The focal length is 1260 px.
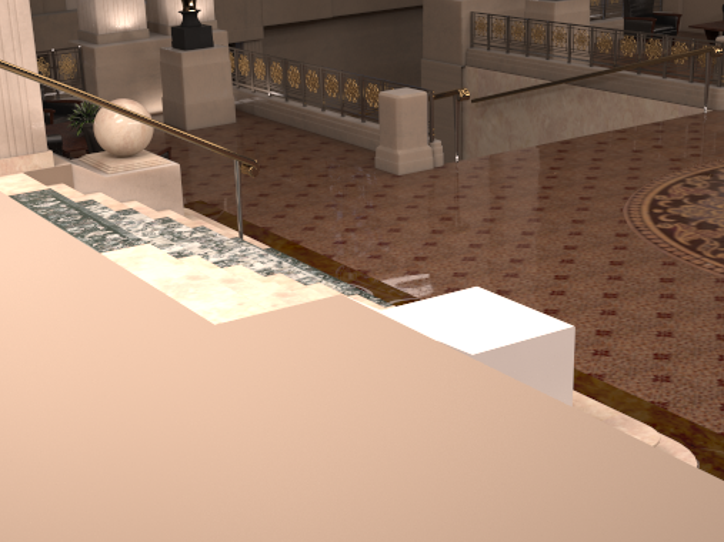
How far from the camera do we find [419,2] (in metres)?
27.0

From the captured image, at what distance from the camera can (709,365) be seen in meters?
8.18

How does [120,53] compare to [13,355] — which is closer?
[13,355]

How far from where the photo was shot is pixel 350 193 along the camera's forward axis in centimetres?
1262

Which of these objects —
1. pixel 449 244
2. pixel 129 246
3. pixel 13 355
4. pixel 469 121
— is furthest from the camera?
pixel 469 121

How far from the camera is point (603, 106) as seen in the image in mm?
17245

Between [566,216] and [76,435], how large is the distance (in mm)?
7170

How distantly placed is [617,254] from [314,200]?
10.7 feet

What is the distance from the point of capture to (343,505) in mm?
4549

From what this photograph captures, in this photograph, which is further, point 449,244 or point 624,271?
point 449,244

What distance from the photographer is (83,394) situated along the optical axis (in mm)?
5583

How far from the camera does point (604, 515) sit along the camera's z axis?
14.6 ft

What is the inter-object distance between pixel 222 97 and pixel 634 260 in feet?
23.9

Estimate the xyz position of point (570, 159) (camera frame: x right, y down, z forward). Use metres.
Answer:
(2.19, -1.17, 13.63)

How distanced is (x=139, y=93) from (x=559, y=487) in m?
13.1

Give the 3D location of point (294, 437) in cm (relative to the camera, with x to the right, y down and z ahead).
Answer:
(-27, 68, 511)

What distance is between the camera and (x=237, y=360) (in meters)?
5.92

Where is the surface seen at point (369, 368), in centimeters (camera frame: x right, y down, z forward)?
(3, 45, 578)

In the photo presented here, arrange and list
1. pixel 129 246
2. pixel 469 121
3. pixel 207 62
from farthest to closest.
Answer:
pixel 469 121, pixel 207 62, pixel 129 246

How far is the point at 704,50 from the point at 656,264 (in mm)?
5992

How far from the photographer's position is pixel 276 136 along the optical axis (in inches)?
603

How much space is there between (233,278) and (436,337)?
1557 millimetres

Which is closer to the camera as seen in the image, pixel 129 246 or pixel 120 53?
pixel 129 246
